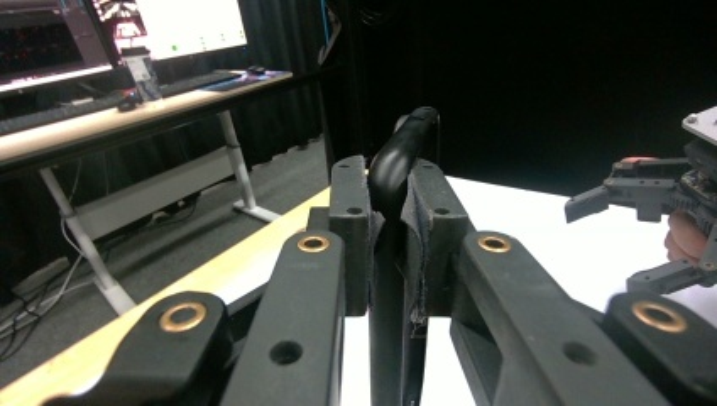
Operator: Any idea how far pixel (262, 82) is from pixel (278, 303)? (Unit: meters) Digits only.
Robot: 1.441
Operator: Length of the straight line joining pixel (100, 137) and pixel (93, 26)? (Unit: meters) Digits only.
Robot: 0.661
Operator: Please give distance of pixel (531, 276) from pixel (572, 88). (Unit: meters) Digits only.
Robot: 1.221
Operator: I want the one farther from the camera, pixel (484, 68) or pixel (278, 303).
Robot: pixel (484, 68)
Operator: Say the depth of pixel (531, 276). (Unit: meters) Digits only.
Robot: 0.066
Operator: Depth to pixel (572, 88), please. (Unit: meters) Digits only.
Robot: 1.072
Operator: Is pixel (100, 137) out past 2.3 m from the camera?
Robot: No.
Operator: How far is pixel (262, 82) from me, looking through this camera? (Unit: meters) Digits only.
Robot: 1.377
